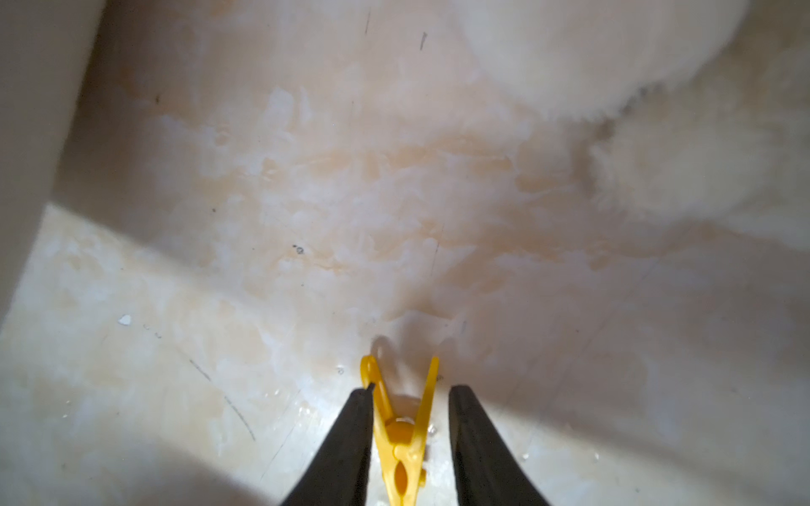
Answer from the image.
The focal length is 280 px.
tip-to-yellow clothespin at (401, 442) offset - 0.7 centimetres to the left / 1.5 centimetres down / 0.1 centimetres forward.
